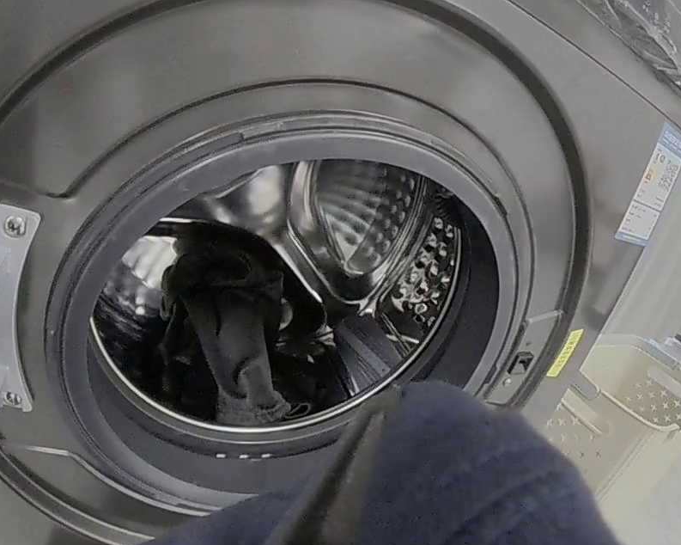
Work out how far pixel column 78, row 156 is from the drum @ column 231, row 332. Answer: 29.5 centimetres
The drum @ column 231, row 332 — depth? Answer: 46.7 centimetres
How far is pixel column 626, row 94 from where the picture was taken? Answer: 26.7 centimetres
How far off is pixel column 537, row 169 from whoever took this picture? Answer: 28.4 centimetres
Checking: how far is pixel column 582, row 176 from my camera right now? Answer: 29.7 centimetres
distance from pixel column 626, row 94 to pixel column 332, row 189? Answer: 37.1 centimetres
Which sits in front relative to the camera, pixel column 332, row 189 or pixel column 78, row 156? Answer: Pixel column 78, row 156
